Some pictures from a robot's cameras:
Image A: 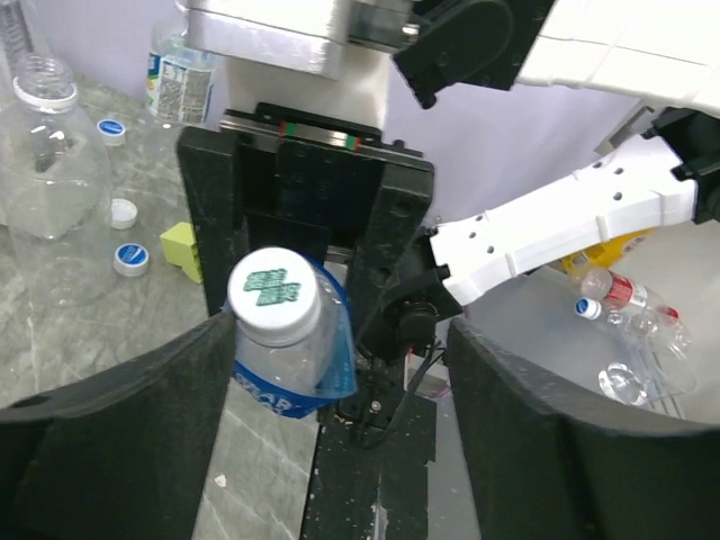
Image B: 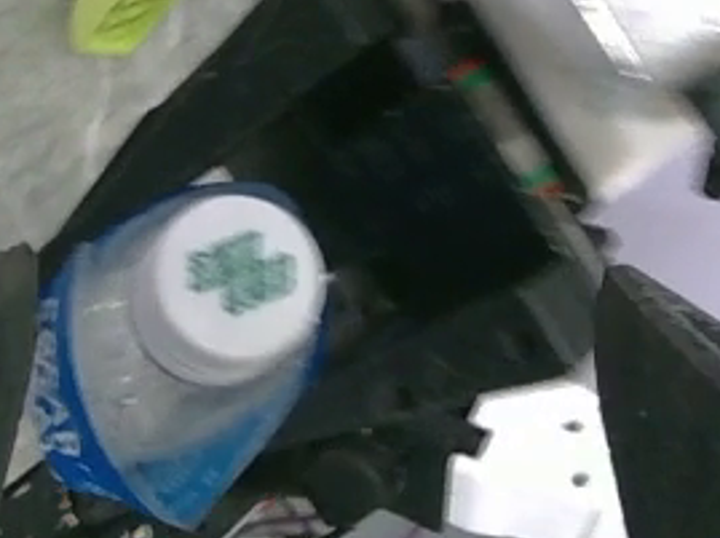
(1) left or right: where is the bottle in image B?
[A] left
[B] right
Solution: A
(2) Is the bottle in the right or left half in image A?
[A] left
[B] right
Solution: A
